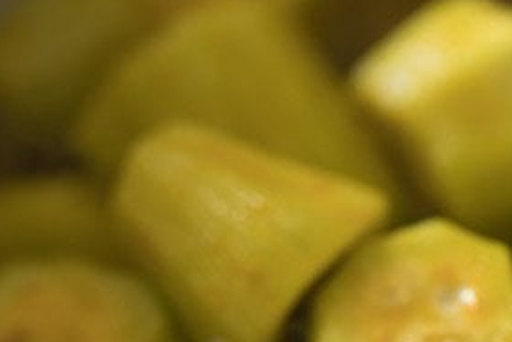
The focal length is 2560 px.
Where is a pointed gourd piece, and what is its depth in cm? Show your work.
Position in the image: (234, 96)
Endpoints: (106, 77), (370, 125)
Apparent size = sqrt((370 - 106)^2 + (125 - 77)^2) = 268 px
True size ≈ 3.7 cm
Depth = focal length * true size / apparent size = 2560 * 3.7 / 268 = 35.3 cm
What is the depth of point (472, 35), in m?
0.357
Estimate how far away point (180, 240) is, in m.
0.329
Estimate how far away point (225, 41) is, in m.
0.358
